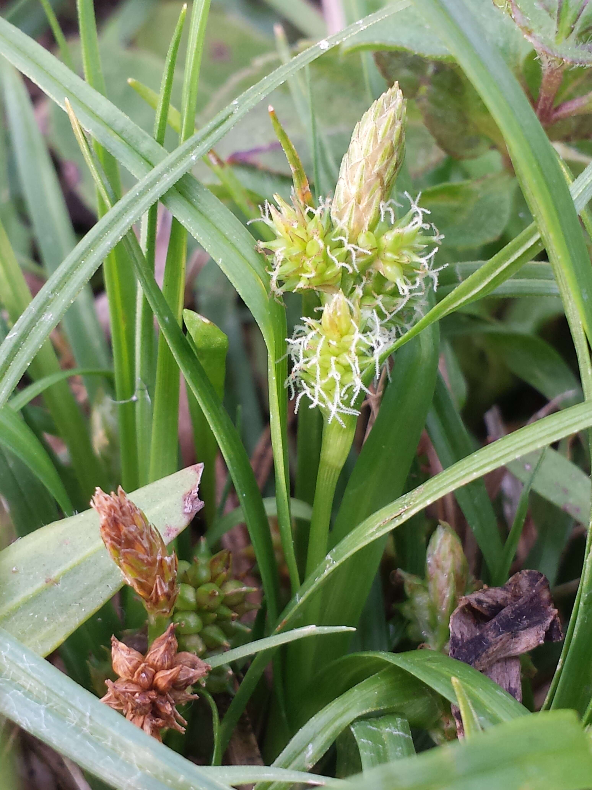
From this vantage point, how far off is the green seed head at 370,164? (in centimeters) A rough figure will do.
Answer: 7 centimeters
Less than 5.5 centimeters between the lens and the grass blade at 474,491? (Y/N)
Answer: N
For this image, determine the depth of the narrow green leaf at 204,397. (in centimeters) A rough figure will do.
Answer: 8 centimeters
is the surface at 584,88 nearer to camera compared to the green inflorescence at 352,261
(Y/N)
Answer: N
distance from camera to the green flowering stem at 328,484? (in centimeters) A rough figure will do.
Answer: 8 centimeters
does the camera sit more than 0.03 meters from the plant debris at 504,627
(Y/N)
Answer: Y
